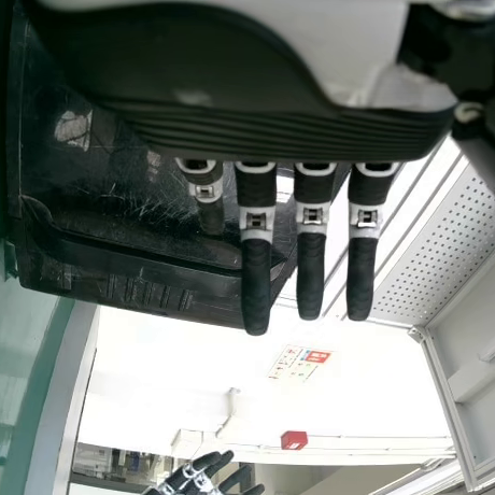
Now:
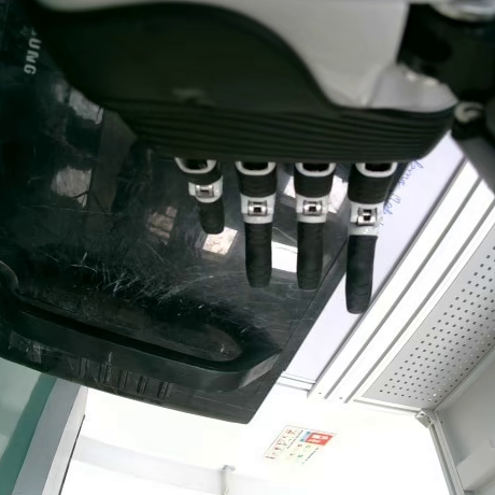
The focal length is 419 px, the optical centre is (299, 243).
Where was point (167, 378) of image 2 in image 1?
[191, 287]
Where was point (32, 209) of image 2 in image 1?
[65, 149]
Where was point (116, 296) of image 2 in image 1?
[142, 220]
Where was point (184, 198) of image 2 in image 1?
hidden
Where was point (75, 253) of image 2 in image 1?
[105, 185]
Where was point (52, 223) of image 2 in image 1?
[83, 160]
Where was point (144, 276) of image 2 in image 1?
[167, 199]
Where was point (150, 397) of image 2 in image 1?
[170, 311]
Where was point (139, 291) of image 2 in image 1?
[162, 213]
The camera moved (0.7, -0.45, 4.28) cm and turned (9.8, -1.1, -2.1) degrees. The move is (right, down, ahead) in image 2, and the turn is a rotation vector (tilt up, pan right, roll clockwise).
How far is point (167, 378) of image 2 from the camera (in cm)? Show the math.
In image 1: (191, 287)
Lens distortion: too large to triangulate
Depth by eye ~ 24.4 cm
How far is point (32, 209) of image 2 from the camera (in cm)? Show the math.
In image 1: (65, 149)
Lens distortion: too large to triangulate
Depth by eye ~ 21.1 cm
